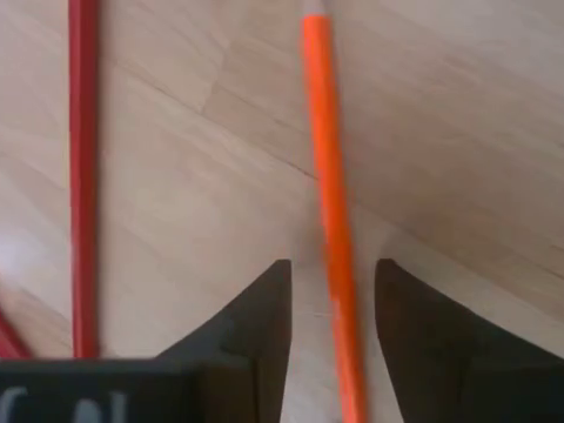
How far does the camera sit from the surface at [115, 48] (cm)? 10cm or so.
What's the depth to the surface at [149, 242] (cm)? 11cm, roughly.
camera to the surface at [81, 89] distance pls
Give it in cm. I'd say 11cm.
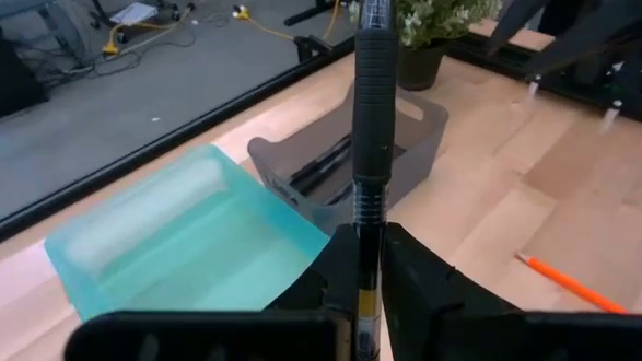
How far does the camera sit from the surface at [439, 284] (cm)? 7cm or so.
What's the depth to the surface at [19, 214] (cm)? 44cm, roughly.
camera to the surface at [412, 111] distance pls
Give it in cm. I'd say 46cm.
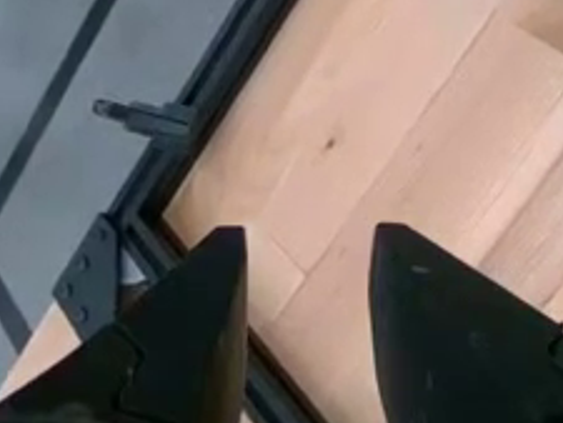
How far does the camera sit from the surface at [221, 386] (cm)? 7cm or so.
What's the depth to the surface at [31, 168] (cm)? 204cm, roughly.
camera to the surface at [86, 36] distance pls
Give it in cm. I'd say 197cm.
